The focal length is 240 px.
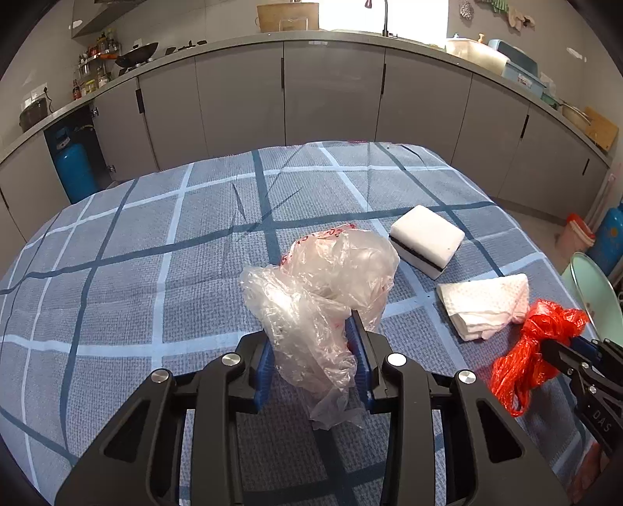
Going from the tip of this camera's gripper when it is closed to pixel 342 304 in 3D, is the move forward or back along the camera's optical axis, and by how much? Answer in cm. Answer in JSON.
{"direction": "back", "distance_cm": 2.9}

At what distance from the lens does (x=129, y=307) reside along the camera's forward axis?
158mm

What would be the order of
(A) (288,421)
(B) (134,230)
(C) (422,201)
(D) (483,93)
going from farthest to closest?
(D) (483,93) > (C) (422,201) > (B) (134,230) > (A) (288,421)

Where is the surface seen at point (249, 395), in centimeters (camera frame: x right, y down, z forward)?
(-1.9, 4.3, 6.3)

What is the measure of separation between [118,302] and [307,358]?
0.599 feet

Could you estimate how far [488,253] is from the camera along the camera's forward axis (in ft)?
0.685

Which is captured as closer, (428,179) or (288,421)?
(288,421)

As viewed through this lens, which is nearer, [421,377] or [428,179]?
[421,377]

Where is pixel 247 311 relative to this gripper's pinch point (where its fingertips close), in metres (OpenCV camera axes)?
(-0.045, 0.004, 0.031)

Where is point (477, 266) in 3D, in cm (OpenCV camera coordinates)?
(16.4, 1.1, 19.7)

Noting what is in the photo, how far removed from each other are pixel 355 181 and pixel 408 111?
0.899 m

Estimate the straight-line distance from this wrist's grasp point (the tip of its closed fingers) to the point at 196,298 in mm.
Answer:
96

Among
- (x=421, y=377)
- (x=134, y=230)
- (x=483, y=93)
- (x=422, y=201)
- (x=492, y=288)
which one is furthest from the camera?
(x=483, y=93)

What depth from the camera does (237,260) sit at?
19.2 centimetres

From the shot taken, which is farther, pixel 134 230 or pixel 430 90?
pixel 430 90

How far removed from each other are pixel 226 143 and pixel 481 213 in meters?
1.168

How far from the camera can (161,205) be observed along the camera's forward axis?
0.253 meters

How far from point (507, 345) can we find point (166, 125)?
1.480 meters

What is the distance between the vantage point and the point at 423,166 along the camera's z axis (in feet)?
1.103

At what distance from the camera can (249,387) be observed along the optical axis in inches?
2.64

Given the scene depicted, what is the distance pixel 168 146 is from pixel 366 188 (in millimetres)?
1290

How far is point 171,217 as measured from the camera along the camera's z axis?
23.6 cm

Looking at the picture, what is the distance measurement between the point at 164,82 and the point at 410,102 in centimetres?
119.6

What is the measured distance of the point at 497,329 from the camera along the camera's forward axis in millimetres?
137

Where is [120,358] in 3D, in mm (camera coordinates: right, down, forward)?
(-147, 78, 127)

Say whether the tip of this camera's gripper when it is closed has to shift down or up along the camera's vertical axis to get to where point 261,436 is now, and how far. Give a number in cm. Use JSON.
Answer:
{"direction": "down", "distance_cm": 6.8}

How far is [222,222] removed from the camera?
224 millimetres
